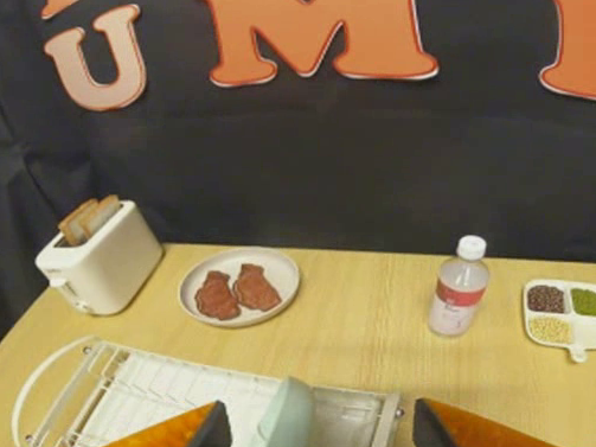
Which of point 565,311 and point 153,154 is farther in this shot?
point 153,154

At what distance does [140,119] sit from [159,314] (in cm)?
42.6

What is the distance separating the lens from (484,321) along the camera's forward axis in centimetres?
49.4

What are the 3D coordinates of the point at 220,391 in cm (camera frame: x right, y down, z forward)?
(-10.3, 24.8, 45.5)

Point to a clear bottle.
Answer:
(459, 287)

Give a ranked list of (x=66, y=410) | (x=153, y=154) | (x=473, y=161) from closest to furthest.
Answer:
(x=66, y=410), (x=473, y=161), (x=153, y=154)

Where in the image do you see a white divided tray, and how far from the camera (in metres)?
[571,315], 0.452 metres

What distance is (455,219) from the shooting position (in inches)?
24.63

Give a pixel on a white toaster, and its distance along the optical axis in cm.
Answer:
(100, 257), 57.0 cm

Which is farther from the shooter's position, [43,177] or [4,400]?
[43,177]

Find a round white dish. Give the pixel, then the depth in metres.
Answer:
[239, 286], 0.622 metres

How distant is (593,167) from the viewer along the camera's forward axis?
49.7 centimetres

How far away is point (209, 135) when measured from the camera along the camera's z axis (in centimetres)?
67.7

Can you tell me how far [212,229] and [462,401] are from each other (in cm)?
60.7

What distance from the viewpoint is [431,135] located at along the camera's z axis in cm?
56.8

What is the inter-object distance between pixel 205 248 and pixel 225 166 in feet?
0.617

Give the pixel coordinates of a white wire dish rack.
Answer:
(97, 397)

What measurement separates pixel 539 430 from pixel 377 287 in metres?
0.345

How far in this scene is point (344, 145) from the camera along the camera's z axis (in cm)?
61.6

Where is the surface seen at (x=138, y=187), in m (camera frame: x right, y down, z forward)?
(-0.348, -0.098, 0.801)

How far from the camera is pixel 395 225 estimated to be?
67.4 centimetres

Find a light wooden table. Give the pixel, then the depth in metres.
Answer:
(370, 326), 0.525 metres

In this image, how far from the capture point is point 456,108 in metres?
0.534
